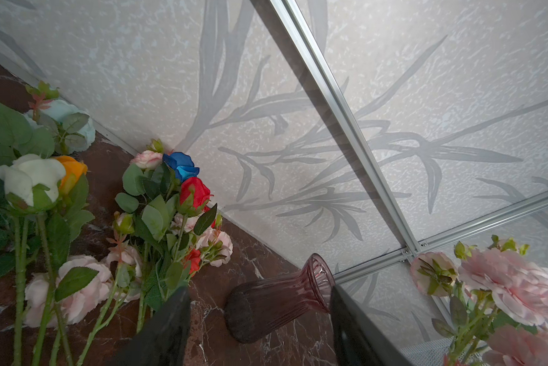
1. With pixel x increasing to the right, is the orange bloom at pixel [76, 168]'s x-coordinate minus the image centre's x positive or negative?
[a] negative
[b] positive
a
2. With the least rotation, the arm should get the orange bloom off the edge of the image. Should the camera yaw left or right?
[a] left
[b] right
b
